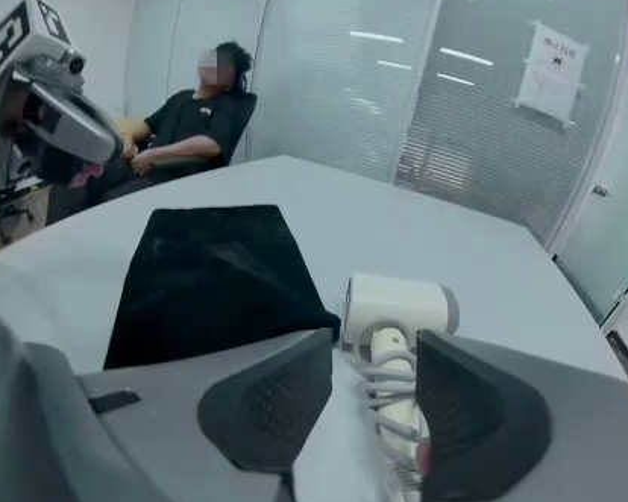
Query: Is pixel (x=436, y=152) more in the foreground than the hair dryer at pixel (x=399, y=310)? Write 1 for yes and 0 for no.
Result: 0
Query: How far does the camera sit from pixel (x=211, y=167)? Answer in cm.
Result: about 95.2 cm
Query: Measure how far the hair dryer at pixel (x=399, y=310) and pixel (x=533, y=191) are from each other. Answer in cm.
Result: about 128.9 cm
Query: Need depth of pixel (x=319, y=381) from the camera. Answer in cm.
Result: about 11.3 cm
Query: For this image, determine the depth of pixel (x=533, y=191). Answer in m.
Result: about 0.829 m
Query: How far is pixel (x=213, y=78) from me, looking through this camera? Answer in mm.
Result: about 920 mm
